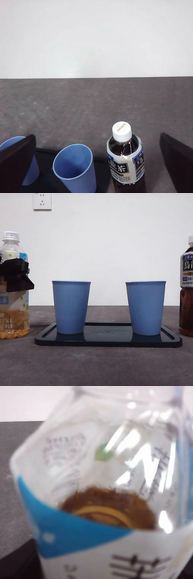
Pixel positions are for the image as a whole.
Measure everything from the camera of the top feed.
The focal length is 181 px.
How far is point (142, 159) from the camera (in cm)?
30.8
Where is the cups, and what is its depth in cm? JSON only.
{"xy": [75, 165], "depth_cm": 42.4}
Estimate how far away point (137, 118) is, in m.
0.58
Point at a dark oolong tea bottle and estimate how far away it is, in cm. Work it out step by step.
Location: (125, 158)
Edge pixels: (107, 160), (143, 155)
Apparent size = sqrt((143 - 107)^2 + (160 - 155)^2) = 36 px
Actual size: about 6.1 cm
Distance from the camera = focal length * actual size / apparent size = 181 * 6.1 / 36 = 30.7 cm
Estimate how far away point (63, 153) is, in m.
0.40
